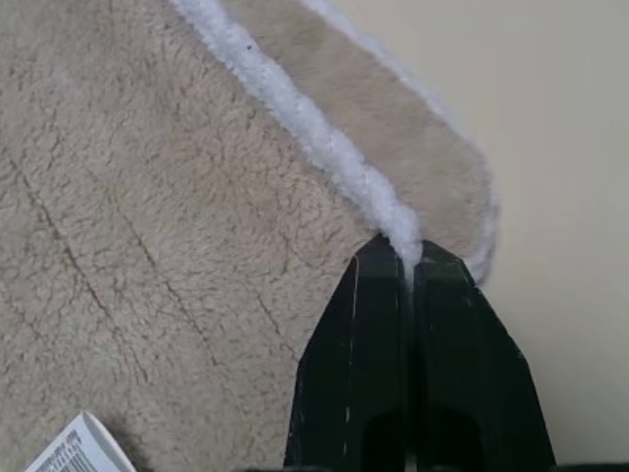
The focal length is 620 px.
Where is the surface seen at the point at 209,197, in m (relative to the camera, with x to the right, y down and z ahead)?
(-0.024, -0.009, 0.144)

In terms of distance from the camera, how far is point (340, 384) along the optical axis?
8.6 centimetres

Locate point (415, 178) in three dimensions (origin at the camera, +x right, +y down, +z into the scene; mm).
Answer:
(25, -14, 151)

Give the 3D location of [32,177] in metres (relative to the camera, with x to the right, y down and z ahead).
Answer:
(-0.065, -0.014, 0.144)

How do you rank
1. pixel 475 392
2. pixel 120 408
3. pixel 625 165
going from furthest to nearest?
pixel 625 165 > pixel 120 408 > pixel 475 392

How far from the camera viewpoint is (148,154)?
0.482ft

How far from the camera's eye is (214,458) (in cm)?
12.8

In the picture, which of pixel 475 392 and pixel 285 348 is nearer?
pixel 475 392

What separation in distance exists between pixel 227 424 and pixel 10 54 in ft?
0.345

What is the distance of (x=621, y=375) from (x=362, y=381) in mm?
103

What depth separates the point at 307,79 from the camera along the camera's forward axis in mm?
156

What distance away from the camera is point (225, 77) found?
15.3 cm

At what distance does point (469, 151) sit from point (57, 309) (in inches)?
4.45

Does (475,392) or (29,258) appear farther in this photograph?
(29,258)

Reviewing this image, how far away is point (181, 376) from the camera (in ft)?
0.428

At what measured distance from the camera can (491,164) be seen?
0.173 meters

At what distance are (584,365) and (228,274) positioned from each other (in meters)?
0.093

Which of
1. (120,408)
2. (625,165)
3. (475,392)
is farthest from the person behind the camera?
(625,165)

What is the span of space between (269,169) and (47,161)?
0.052 metres

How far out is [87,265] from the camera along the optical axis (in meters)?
0.138

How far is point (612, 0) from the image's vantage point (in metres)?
0.200

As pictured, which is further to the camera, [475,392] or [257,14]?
[257,14]

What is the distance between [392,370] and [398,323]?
0.035 ft
